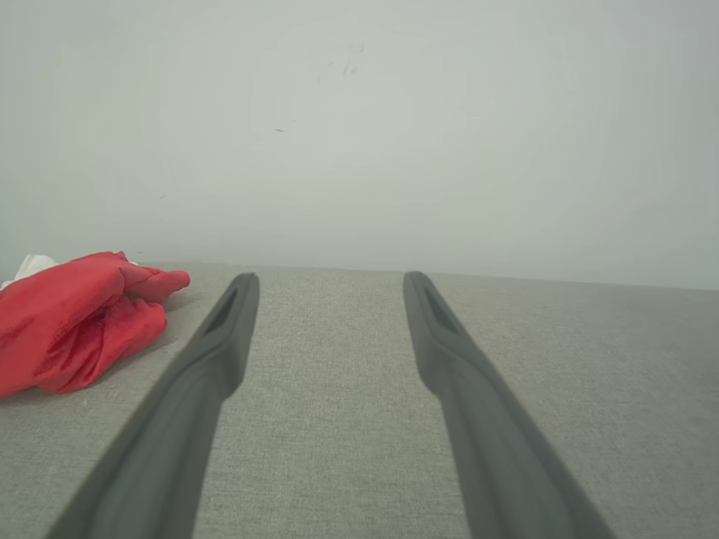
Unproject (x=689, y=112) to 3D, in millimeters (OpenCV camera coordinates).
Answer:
(520, -247, 567)

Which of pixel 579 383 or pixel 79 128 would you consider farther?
pixel 79 128

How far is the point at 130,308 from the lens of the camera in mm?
314

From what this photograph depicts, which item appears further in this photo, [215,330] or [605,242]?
[605,242]

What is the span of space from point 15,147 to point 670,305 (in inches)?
39.94

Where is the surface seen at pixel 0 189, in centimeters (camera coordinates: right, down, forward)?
(-64.9, -14.4, 60.5)

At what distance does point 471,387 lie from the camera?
7.0 centimetres

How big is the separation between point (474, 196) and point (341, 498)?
1.715 feet

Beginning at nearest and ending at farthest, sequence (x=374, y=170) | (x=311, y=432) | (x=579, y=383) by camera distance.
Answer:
(x=311, y=432) → (x=579, y=383) → (x=374, y=170)

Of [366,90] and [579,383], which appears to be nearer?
[579,383]

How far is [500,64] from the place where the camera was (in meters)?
0.535

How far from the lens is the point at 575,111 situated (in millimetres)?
566

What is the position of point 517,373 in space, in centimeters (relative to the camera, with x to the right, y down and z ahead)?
(13.5, 8.9, 32.2)

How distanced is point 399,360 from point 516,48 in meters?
0.490

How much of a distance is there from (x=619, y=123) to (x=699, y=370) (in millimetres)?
411

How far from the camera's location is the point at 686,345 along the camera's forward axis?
37.8cm

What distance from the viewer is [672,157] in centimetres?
59.8

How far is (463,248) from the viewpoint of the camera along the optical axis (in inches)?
26.31

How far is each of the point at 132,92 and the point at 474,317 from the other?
59.7 cm

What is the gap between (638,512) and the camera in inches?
8.82

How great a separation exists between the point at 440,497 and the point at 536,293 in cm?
31.6

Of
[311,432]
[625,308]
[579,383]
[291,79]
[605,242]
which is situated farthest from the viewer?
[605,242]

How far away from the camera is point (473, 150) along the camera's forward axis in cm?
59.0
